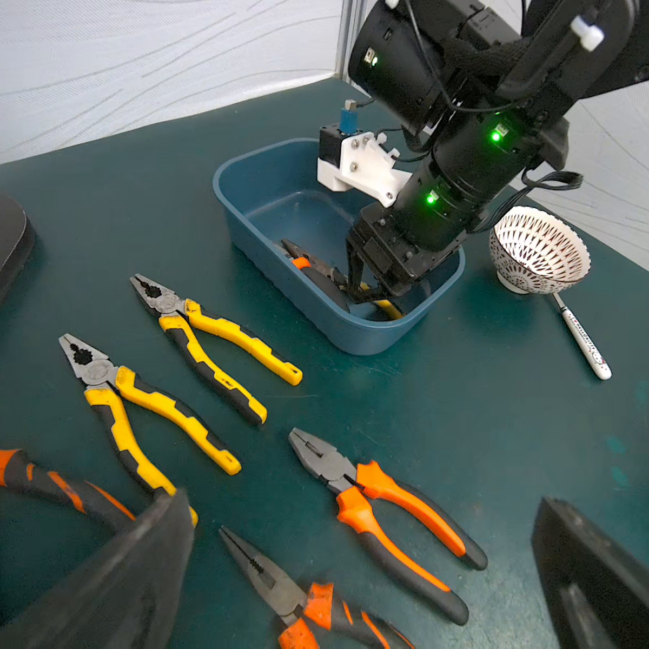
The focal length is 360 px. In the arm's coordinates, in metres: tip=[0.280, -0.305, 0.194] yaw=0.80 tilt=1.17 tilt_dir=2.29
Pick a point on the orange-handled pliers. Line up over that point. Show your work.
Orange-handled pliers: pixel (353, 483)
Spot straight below the gripper: (310, 586)
Offset right in the picture ≈ 0.026 m
Offset up in the picture ≈ 0.058 m
Picture right, in the arm's axes = (cos(yaw), sin(yaw)) = (cos(0.80), sin(0.80)) = (0.697, 0.717)
Picture up, in the arm's axes = (-sin(yaw), cos(yaw)) = (-0.717, 0.697)
Move = offset right × picture right + offset up × picture up = 0.026 × (0.697, 0.717) + 0.058 × (-0.717, 0.697) = (-0.023, 0.059) m
Goal = tip + move = (0.280, -0.305) + (-0.023, 0.059) = (0.257, -0.246) m
Distance to move = √((-0.023)² + 0.059²) = 0.063 m
Already lined up (within 0.02 m)? 0.063 ≥ 0.02, so no
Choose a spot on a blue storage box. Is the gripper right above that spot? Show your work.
Blue storage box: pixel (273, 197)
Spot straight below the gripper: (310, 586)
Offset right in the picture ≈ -0.076 m
Offset up in the picture ≈ 0.354 m
Picture right, in the arm's axes = (cos(yaw), sin(yaw)) = (cos(0.80), sin(0.80)) = (0.697, 0.717)
Picture up, in the arm's axes = (-sin(yaw), cos(yaw)) = (-0.717, 0.697)
Move = offset right × picture right + offset up × picture up = -0.076 × (0.697, 0.717) + 0.354 × (-0.717, 0.697) = (-0.307, 0.192) m
Goal = tip + move = (0.280, -0.305) + (-0.307, 0.192) = (-0.027, -0.113) m
Distance to move = √((-0.307)² + 0.192²) = 0.362 m
Lined up (within 0.02 m)? 0.362 ≥ 0.02, so no
